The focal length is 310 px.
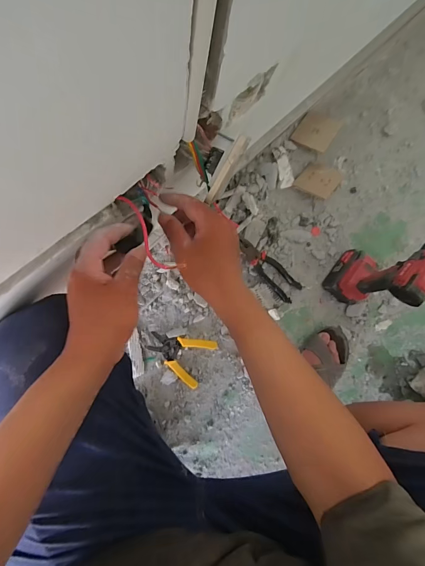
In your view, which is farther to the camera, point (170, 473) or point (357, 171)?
point (357, 171)

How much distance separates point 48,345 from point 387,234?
77.5 cm

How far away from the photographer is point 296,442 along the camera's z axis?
301 mm

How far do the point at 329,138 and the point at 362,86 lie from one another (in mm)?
202

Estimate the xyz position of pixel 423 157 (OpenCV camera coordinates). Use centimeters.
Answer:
(53.9, -32.1, 80.0)

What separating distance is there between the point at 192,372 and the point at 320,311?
1.083ft

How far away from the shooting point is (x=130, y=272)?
313mm

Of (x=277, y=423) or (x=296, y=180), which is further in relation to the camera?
(x=296, y=180)

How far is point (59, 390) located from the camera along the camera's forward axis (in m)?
0.260

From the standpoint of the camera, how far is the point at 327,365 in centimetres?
68.6

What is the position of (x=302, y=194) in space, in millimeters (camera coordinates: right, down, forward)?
(213, -210, 744)

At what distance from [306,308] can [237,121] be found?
46.1cm

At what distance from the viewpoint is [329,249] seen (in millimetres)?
751

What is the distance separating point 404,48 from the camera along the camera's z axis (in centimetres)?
78.7

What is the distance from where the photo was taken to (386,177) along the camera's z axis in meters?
0.784

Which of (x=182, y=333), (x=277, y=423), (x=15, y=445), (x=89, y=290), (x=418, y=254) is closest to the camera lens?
(x=15, y=445)

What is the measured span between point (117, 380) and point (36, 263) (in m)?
0.156

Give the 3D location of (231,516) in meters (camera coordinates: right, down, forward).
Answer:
(0.023, 0.281, 0.377)

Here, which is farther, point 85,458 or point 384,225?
point 384,225

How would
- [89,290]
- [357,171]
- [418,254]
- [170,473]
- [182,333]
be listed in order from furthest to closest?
[357,171] > [182,333] > [418,254] > [170,473] > [89,290]

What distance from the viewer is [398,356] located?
76.6cm

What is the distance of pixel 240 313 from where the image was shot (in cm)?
32.9

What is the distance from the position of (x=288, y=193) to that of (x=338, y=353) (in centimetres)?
38.9
